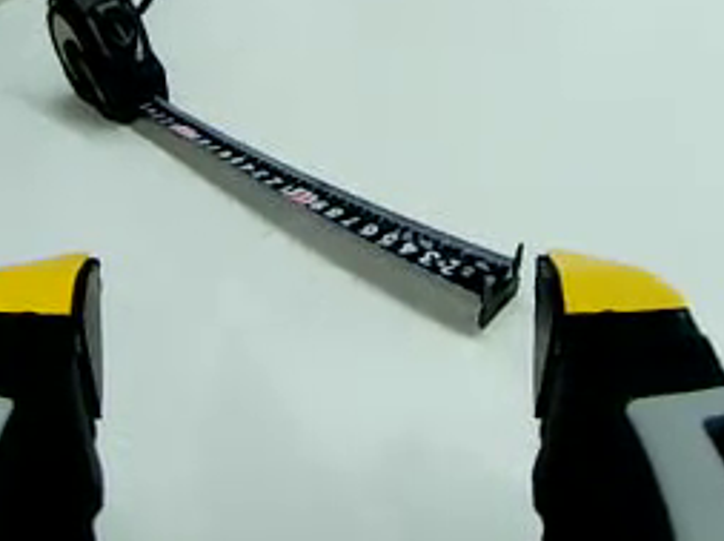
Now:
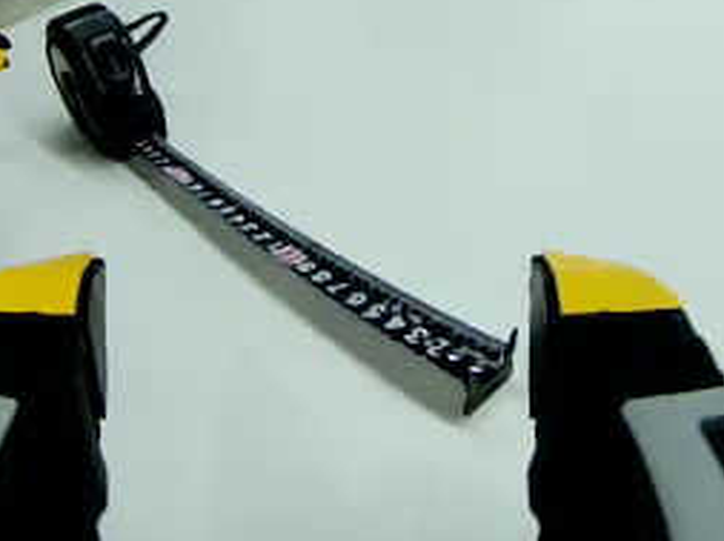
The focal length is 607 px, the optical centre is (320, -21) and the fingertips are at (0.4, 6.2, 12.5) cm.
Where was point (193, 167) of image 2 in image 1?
[198, 124]
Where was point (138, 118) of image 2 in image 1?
[142, 82]
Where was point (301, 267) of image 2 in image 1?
[314, 205]
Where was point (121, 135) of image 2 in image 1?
[126, 99]
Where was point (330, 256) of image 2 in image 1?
[340, 194]
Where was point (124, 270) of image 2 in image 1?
[139, 222]
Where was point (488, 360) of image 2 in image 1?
[499, 274]
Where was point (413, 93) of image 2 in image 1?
[403, 53]
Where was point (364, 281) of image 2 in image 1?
[375, 214]
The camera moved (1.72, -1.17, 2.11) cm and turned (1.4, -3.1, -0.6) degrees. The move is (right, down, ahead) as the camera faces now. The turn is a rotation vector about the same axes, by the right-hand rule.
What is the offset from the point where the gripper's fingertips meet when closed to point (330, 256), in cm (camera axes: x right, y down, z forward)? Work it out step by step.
In image 1: (340, 194)
Lens distortion: too large to triangulate
Depth ≈ 22.3 cm
Right of the camera ≈ 0.4 cm
Down from the camera ≈ 11.0 cm
From the fingertips = (right, down, depth) - fingertips = (0.4, 11.0, 22.3) - (0.4, 6.2, 12.5) = (0.0, 4.8, 9.8) cm
Would closing now pinch that exact spot? no
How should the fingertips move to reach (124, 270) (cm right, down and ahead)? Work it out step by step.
In image 1: (139, 222)
Lens distortion: too large to triangulate
Depth ≈ 24.5 cm
Right of the camera ≈ -9.0 cm
Down from the camera ≈ 13.3 cm
From the fingertips = (right, down, depth) - fingertips = (-9.0, 13.3, 24.5) - (0.4, 6.2, 12.5) = (-9.4, 7.1, 12.0) cm
Would closing now pinch that exact spot? no
